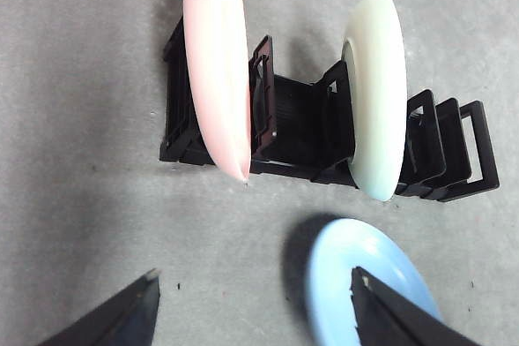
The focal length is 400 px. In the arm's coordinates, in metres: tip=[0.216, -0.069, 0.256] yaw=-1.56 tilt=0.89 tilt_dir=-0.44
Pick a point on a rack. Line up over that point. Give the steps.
Rack: pixel (293, 123)
Where the gripper would land: (117, 332)
Error right in the image ≈ 0.160 m
Error up in the image ≈ 0.224 m
Image right, in the arm's axes = (cos(yaw), sin(yaw)) = (cos(-1.56), sin(-1.56)) = (0.011, -1.000)
Image up, in the arm's axes = (-sin(yaw), cos(yaw)) = (1.000, 0.011)
Move = error right × image right + error up × image up = 0.160 × (0.011, -1.000) + 0.224 × (1.000, 0.011) = (0.226, -0.158) m
New position = tip + move = (0.216, -0.069) + (0.226, -0.158) = (0.442, -0.227) m
Length of the move = √(0.226² + (-0.158)²) = 0.276 m
Lined up before moving (within 0.02 m)? 0.276 ≥ 0.02, so no
